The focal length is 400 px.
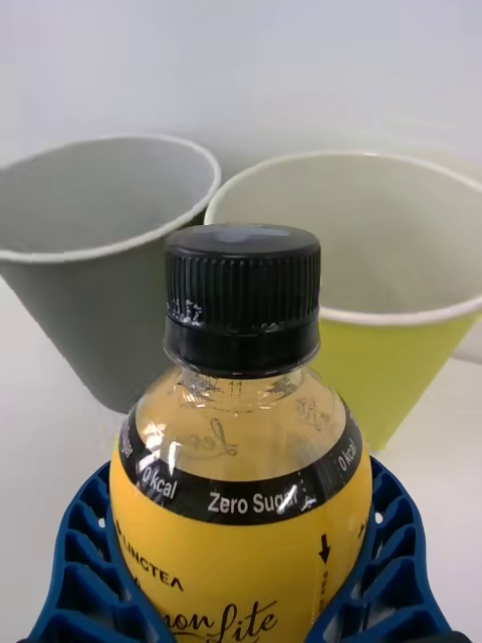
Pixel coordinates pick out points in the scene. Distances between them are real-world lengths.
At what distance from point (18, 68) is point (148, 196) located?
16.9cm

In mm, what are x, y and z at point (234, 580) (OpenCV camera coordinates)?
(0, 51, 79)

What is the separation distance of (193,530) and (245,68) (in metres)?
0.34

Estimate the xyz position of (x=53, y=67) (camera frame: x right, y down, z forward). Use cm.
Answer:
(-17.2, -24.2, 36.7)

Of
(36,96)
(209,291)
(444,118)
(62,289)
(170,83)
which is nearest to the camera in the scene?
(209,291)

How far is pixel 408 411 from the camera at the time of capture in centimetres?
31.6

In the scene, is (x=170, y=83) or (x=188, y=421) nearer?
(x=188, y=421)

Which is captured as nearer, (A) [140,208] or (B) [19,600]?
(B) [19,600]

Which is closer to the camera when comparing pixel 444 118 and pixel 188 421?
pixel 188 421

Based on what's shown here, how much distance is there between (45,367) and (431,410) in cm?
44.5

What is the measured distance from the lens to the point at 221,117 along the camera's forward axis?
0.35 metres

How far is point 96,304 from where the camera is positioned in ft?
0.92

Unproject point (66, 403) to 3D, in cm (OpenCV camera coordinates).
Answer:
(-19.1, 8.9, 44.2)

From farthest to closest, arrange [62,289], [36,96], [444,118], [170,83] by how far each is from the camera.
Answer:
[36,96]
[170,83]
[444,118]
[62,289]

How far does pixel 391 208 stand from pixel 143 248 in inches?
8.70

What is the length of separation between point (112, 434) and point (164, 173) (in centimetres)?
27.2

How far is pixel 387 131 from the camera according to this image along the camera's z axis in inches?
12.42

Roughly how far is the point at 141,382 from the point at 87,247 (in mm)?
161

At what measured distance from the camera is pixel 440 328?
0.20m

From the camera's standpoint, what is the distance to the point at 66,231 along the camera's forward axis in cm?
39.9

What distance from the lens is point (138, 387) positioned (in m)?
0.38

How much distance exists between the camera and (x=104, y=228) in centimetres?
42.5

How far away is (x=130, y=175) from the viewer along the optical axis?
400 mm
